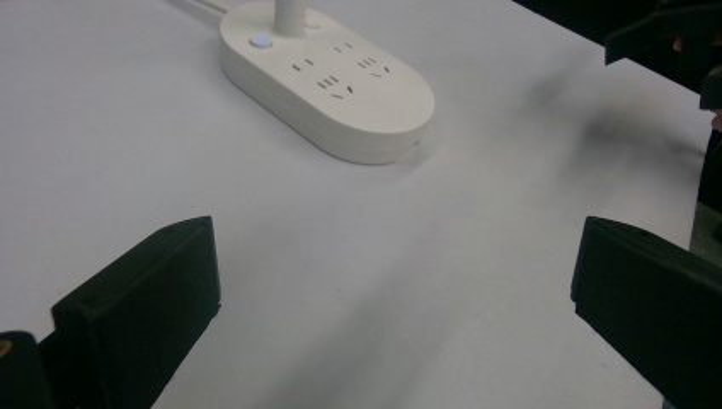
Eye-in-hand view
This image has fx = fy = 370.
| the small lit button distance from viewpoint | 26.2 cm |
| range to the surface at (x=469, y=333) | 19.8 cm |
